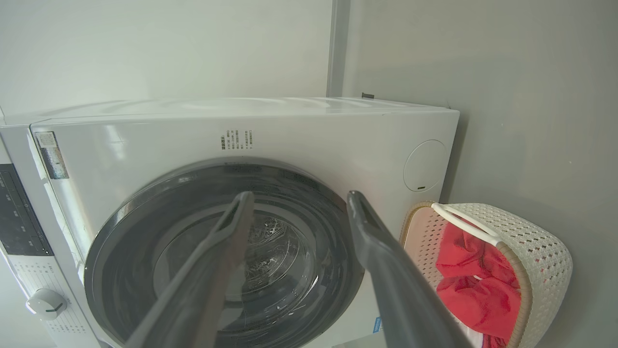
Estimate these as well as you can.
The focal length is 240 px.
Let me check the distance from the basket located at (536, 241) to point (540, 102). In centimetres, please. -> Around 21.3 centimetres
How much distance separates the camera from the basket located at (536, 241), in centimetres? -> Around 31.8 centimetres
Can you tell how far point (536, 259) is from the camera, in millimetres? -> Around 295 millimetres
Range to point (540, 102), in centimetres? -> Around 35.2 centimetres
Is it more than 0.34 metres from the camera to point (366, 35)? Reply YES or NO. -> YES
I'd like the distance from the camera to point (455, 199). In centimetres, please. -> Around 52.8 centimetres
